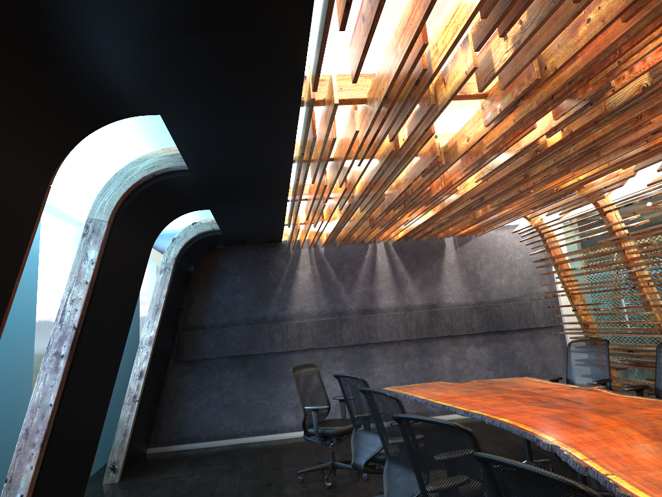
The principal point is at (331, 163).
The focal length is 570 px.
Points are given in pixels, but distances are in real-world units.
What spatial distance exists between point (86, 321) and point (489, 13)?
390 cm

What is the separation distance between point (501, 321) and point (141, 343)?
5.85 metres

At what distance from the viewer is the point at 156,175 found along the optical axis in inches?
194

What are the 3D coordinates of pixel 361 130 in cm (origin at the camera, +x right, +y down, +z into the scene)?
(22, -23, 400)

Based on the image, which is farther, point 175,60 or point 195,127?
point 195,127

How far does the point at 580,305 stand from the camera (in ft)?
25.4

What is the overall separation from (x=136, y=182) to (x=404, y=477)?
3065mm

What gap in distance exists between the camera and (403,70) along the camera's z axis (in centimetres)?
301

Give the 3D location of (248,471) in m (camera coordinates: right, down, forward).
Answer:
(-1.02, 3.82, 7.04)

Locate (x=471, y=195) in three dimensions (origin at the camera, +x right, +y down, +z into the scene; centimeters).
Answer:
(157, 35, 633)

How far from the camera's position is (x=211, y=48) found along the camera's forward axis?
2.78m

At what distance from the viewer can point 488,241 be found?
33.1 feet

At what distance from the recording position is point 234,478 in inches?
266

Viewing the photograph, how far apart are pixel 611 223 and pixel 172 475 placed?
245 inches

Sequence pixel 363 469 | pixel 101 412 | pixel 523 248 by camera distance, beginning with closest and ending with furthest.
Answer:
pixel 363 469 → pixel 101 412 → pixel 523 248

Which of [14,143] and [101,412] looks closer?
[14,143]

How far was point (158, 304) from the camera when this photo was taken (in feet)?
25.1

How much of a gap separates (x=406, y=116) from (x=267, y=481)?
5025 mm

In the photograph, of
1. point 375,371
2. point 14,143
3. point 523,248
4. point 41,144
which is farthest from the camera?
point 523,248

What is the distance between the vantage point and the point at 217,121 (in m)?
3.74

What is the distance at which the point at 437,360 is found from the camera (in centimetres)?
943

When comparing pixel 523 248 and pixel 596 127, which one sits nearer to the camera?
pixel 596 127

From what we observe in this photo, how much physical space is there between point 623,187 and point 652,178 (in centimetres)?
65
